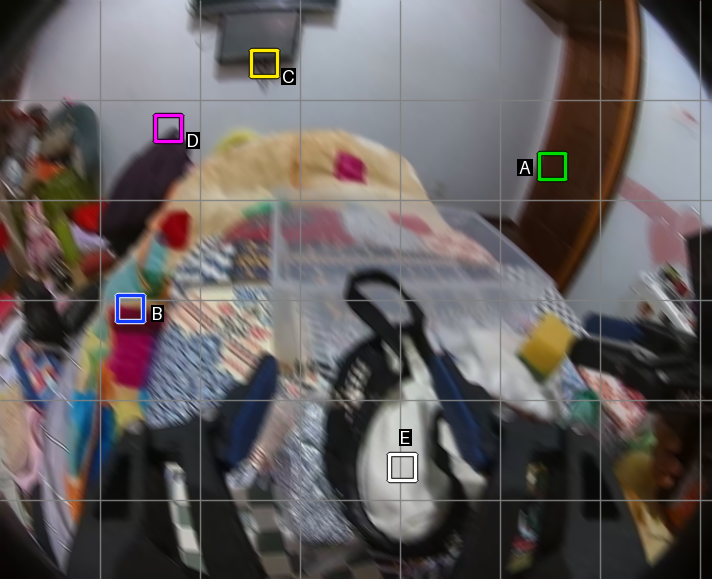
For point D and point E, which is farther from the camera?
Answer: Point D
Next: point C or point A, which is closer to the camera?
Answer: Point C
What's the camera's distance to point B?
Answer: 31.4cm
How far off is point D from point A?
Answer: 260.3cm
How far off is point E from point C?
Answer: 156.0cm
